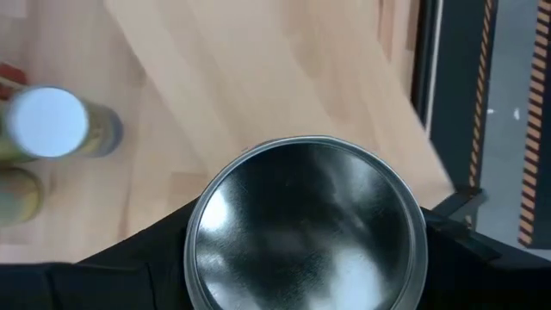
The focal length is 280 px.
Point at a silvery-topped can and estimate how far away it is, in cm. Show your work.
Pixel: (58, 126)
Edge pixels: (63, 89), (63, 156)
Span in the image = 156 - 89 = 67 px
True span ≈ 6.2 cm
Depth = focal length * true span / span in the image = 280 * 6.2 / 67 = 25.9 cm
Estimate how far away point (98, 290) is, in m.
0.04
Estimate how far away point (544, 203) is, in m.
1.53
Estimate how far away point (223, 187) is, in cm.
9.5
